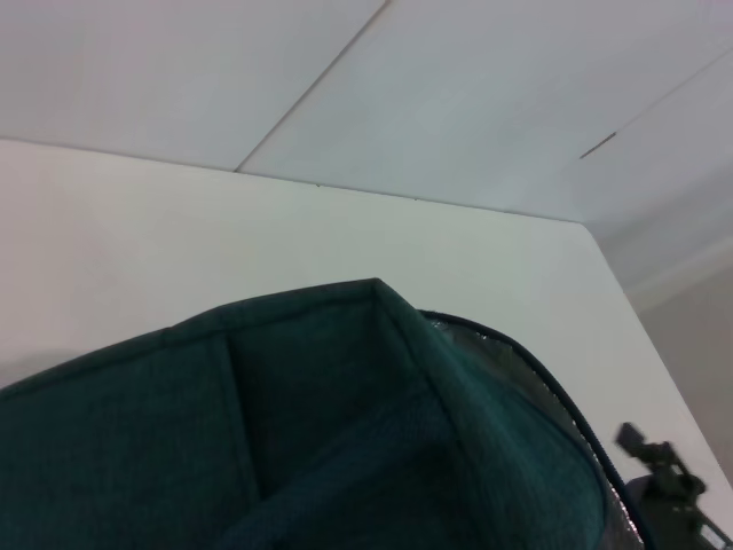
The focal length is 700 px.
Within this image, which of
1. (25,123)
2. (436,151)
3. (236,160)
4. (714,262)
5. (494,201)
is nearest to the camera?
(25,123)

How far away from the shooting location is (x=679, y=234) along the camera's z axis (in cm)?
113.1

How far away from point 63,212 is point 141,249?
0.156 ft

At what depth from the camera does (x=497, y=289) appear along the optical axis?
0.689 metres

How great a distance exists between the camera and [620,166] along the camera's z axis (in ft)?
2.568

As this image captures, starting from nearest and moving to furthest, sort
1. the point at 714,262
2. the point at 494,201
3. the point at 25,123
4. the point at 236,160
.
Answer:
the point at 25,123 < the point at 236,160 < the point at 494,201 < the point at 714,262

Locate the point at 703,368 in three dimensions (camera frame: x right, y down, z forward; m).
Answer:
(0.720, 0.189, 1.473)

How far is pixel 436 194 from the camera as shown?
679 millimetres

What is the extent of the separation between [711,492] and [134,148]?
0.699 metres

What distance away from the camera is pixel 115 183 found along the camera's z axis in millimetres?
435

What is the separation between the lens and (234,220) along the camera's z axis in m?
0.489

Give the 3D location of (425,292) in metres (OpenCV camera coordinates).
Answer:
(0.057, 0.013, 0.602)

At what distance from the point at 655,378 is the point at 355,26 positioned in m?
0.608

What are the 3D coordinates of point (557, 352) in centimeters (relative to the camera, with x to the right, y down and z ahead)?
(19.9, 7.5, 70.6)

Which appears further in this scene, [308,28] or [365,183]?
[365,183]

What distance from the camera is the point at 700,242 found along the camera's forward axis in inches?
47.99

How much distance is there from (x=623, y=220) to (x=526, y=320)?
355 mm

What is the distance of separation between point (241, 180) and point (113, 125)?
11.4 cm

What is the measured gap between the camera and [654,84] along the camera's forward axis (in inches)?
24.52

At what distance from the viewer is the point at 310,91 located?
0.454 metres

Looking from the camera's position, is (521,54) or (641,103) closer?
(521,54)

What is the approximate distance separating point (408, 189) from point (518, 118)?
11.6 cm

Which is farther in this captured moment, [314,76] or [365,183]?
[365,183]
